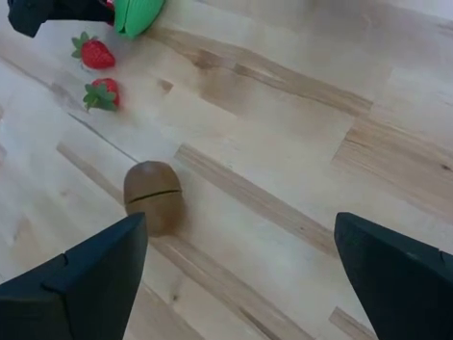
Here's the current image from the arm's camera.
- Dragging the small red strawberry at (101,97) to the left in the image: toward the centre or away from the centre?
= away from the centre
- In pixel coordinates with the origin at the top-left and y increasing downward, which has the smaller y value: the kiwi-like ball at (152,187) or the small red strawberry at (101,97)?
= the small red strawberry
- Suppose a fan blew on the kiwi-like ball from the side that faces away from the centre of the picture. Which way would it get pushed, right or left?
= right
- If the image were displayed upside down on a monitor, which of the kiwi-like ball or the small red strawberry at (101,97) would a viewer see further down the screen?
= the small red strawberry
